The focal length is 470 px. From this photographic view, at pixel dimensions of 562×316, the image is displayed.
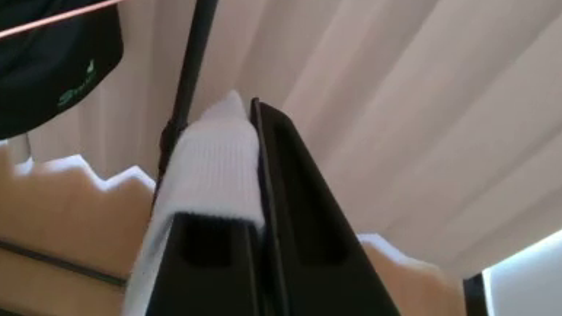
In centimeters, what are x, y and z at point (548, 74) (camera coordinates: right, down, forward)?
(48.8, -15.6, 95.9)

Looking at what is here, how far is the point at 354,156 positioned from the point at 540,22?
514 mm

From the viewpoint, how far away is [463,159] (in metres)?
1.20

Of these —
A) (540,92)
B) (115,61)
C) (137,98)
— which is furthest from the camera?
(137,98)

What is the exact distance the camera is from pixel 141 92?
117.1cm

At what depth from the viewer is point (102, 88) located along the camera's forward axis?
3.575 ft

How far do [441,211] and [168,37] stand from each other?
877mm

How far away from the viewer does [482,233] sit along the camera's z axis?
1426 mm

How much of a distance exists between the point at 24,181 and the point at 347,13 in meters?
1.03

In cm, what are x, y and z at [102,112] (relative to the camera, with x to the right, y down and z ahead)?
(-45.9, -11.5, 116.5)

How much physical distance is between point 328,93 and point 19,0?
706 millimetres

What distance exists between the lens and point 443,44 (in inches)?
36.95

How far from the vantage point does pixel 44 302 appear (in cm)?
116.2

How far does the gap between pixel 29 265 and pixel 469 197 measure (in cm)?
116.6

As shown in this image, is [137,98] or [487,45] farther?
[137,98]

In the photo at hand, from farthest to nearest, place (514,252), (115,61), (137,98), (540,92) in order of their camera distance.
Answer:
(514,252), (137,98), (540,92), (115,61)

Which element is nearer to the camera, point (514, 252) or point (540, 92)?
point (540, 92)

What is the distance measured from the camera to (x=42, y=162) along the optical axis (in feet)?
4.44

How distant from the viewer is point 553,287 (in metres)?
1.31

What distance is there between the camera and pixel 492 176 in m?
1.23

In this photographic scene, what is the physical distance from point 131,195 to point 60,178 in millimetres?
222

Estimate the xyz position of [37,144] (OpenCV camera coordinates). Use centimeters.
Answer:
(-69.3, -3.5, 126.4)
